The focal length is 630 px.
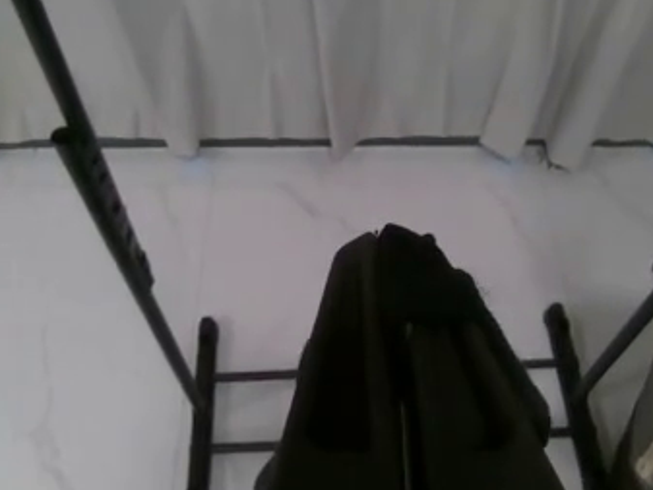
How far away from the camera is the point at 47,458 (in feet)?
3.738

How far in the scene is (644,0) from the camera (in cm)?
116.8

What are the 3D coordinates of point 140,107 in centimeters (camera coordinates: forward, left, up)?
(149.4, 43.6, 32.2)

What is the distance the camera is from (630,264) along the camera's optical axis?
54.81 inches

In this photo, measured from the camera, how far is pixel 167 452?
45.18 inches

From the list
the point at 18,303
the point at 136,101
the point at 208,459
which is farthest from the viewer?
the point at 136,101

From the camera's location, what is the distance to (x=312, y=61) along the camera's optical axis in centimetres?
142.1

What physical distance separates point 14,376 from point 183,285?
0.376 m

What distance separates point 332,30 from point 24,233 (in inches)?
32.30

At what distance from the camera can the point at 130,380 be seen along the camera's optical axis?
1.229m

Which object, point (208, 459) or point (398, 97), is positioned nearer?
point (208, 459)

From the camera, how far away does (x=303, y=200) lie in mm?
1495

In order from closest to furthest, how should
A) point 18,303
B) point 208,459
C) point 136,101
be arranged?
point 208,459
point 18,303
point 136,101

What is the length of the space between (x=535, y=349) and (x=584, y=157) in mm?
518

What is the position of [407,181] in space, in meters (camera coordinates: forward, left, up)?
(1.525, -0.197, 0.152)

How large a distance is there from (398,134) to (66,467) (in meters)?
1.039

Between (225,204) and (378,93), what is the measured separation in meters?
0.441

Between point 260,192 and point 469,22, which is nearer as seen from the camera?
point 469,22

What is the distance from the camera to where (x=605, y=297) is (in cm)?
134.5

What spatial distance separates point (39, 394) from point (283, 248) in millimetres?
579

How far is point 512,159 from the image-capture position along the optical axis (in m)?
1.558

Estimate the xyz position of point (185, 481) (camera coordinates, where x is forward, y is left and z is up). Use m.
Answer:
(1.117, 0.254, -0.427)
